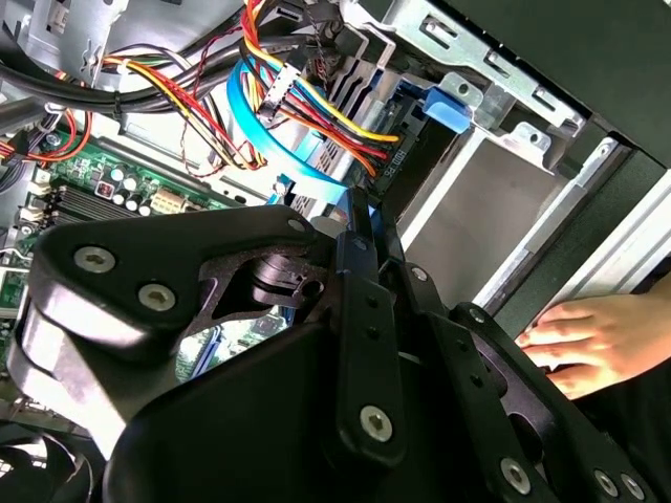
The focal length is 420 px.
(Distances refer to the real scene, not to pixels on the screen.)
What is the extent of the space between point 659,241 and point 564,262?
1.021ft

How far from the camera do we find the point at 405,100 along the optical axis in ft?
0.508

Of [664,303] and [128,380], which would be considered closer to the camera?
[128,380]

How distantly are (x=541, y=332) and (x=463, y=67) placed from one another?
0.330 meters

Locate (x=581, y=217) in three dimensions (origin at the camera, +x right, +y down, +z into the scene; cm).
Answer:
(9.6, -1.2, 16.0)

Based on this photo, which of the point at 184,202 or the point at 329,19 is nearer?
the point at 329,19

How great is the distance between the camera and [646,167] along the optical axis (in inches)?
6.00

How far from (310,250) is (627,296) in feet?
1.369

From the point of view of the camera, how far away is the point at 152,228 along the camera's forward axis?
0.276ft

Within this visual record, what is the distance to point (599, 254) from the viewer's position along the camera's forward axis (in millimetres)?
390

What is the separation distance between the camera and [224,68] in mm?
216

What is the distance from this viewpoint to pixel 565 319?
0.395m

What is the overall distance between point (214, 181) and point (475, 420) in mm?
266

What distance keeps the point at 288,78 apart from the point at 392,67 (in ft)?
0.197

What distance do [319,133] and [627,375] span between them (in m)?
0.377

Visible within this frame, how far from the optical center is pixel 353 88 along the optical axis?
209 mm

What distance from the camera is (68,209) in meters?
0.285

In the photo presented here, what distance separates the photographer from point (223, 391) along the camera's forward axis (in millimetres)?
66

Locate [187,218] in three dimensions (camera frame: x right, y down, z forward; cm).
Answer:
(-3.3, -0.7, 9.2)

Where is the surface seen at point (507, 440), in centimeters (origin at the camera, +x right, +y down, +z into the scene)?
(3.1, 3.4, 7.3)

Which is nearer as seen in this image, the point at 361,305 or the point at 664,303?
the point at 361,305

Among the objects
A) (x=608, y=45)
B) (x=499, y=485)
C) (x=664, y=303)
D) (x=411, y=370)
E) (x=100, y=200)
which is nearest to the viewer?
(x=499, y=485)

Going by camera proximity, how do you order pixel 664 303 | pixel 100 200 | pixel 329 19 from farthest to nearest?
pixel 664 303 > pixel 100 200 > pixel 329 19
